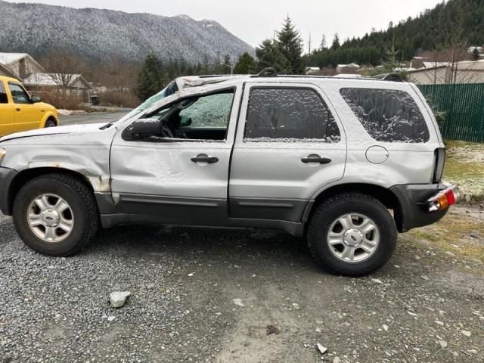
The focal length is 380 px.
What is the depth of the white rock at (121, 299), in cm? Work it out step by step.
Edges: (109, 295), (130, 295)
Physical size ≈ 16.8 cm
Size in the image = 130 - 109 = 21 px
Distance = focal length * physical size / size in the image = 380 * 16.8 / 21 = 304.0 cm
